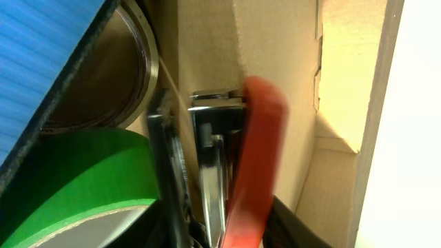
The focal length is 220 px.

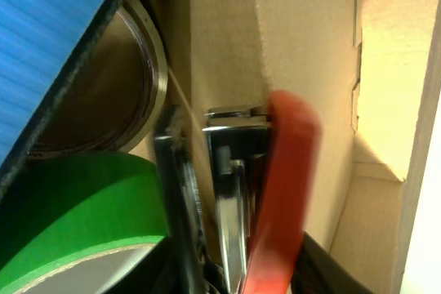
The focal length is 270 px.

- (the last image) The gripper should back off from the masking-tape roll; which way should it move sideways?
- Right.
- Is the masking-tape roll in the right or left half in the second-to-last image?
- Left.
